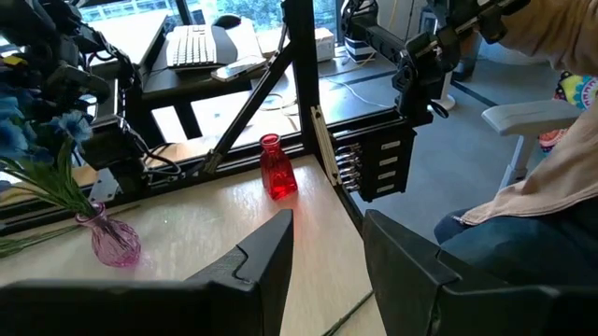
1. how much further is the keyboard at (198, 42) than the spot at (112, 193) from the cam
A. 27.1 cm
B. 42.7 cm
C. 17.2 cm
B
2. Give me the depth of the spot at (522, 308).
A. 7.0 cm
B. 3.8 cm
B
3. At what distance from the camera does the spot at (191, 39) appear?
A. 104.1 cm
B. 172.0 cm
A
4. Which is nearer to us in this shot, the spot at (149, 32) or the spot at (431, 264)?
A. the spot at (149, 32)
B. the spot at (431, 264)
B
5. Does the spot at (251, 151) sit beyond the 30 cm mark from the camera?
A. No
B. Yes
B
